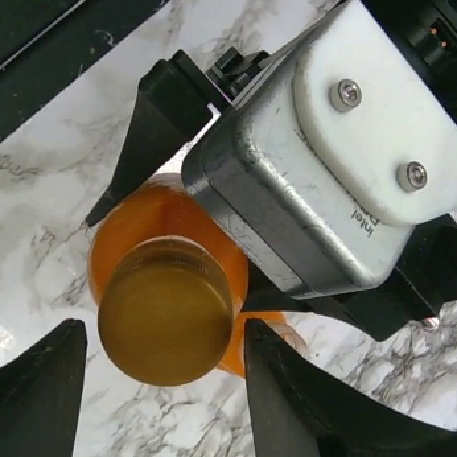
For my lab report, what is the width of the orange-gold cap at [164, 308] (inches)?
1.5 inches

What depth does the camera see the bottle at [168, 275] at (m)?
0.146 meters

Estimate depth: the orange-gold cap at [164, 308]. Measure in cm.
14.6 centimeters

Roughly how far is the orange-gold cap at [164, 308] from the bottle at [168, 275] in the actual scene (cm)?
0.9 centimeters

